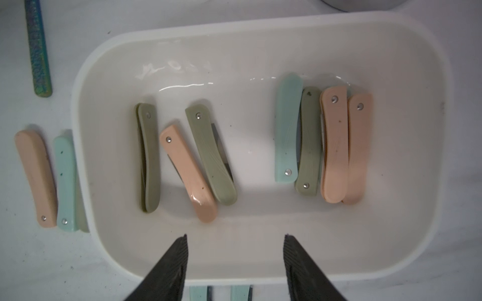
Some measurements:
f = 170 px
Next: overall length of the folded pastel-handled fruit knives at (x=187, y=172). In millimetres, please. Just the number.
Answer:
99
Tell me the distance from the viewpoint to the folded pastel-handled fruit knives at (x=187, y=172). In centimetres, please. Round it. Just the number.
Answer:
17
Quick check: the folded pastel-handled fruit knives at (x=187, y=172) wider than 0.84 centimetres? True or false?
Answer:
true
